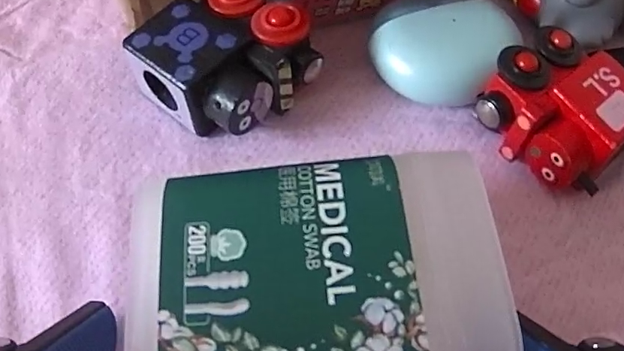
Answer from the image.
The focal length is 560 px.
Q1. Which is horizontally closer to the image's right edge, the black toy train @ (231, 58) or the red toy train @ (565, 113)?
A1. The red toy train

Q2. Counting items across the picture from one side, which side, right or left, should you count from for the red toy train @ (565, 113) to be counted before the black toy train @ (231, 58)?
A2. Right

